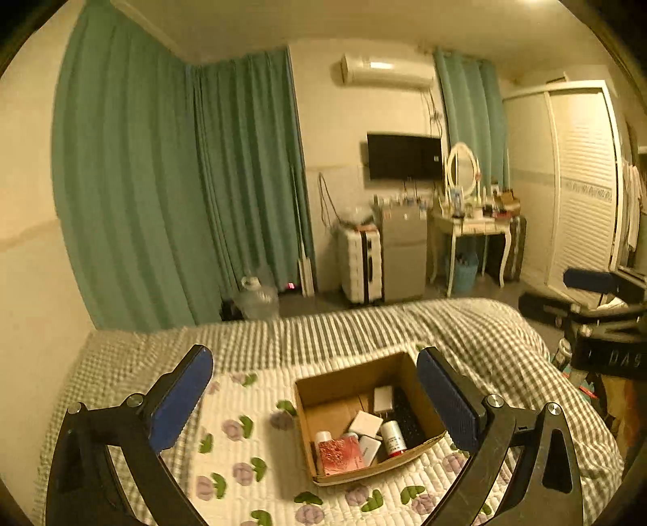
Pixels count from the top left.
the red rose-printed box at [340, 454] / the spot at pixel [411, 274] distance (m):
1.87
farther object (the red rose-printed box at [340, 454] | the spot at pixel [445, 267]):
spot at pixel [445, 267]
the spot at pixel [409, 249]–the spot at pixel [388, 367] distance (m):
1.64
